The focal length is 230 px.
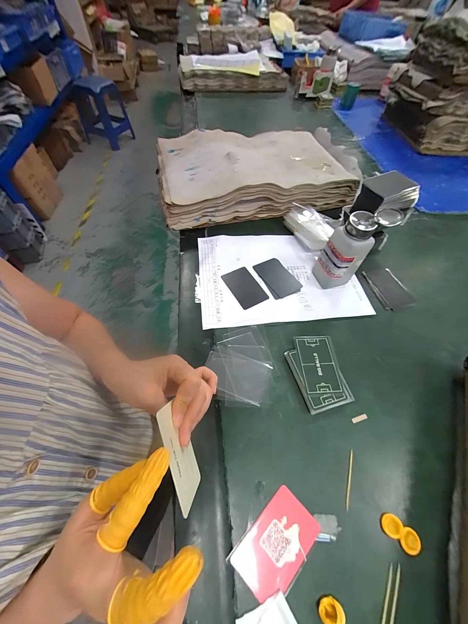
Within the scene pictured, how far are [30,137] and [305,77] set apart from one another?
1.622 metres

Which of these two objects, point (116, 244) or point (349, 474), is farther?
point (116, 244)

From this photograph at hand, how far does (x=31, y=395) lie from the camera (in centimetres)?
21.0

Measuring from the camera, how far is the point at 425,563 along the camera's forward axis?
0.762ft

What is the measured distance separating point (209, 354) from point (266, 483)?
17.1 centimetres

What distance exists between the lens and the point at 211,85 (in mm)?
926

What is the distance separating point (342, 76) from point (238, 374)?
1.543m

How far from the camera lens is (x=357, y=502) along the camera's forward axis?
10.09 inches

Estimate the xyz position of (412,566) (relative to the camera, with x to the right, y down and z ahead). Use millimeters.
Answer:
(180, 258, 230)

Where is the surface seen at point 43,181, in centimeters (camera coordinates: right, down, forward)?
(-124.2, -85.2, 148.6)

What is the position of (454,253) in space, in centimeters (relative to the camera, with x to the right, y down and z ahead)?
(47.8, -12.7, 49.4)

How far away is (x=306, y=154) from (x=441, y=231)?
36.2cm

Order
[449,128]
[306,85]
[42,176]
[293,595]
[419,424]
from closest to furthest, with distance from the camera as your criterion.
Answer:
[293,595] → [419,424] → [449,128] → [306,85] → [42,176]

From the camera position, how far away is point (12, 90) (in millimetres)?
1346

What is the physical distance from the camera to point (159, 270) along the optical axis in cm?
143.3

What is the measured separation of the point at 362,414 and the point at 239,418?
167mm

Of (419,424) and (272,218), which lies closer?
(419,424)

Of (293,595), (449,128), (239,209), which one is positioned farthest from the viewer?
(449,128)

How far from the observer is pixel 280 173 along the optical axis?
477 millimetres

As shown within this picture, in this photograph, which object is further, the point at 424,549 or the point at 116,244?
the point at 116,244

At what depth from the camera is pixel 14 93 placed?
135.6 cm

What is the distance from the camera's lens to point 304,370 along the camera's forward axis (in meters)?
0.325

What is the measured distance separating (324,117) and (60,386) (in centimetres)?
114.9
